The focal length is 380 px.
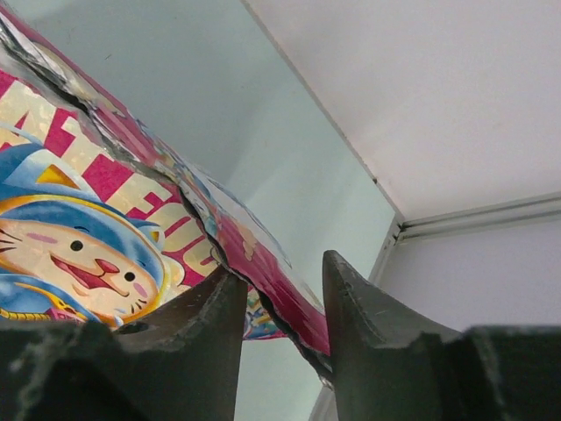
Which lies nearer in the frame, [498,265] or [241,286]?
[241,286]

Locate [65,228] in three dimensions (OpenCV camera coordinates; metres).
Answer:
(-0.088, 0.007, 0.155)

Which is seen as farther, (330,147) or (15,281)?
(330,147)

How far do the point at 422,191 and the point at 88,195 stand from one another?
0.626m

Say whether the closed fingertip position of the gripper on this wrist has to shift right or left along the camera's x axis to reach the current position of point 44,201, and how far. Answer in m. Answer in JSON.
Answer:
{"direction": "left", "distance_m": 0.091}

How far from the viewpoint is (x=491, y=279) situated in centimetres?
55.1

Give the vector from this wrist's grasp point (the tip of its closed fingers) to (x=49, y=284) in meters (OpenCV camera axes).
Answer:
(-0.113, 0.018, 0.034)

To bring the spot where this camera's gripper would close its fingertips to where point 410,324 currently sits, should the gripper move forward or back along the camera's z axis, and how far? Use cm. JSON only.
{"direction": "back", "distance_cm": 7.4}

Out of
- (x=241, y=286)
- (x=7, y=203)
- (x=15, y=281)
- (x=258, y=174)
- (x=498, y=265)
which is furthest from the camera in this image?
(x=498, y=265)

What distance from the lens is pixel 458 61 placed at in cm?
49.6

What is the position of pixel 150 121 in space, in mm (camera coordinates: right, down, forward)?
(-146, -100, 425)

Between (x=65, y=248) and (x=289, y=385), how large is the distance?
1.277 ft

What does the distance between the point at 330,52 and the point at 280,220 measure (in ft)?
0.886

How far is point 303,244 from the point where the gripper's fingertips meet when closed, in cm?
39.4

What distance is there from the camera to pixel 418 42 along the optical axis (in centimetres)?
50.3

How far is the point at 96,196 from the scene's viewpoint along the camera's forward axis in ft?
0.460

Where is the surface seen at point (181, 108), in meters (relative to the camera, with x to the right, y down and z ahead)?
(-0.119, -0.122, 0.454)

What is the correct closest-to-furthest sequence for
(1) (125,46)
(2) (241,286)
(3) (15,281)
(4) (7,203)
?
(2) (241,286), (4) (7,203), (3) (15,281), (1) (125,46)

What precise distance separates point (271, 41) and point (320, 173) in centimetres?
21.7

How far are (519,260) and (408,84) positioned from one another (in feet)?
0.998

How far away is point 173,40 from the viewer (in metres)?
0.466

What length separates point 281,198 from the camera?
532mm

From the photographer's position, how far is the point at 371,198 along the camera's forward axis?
673 mm

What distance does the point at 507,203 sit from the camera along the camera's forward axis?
0.610 meters

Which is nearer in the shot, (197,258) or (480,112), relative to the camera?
(197,258)

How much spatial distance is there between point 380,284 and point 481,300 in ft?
0.578

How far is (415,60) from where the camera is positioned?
520 millimetres
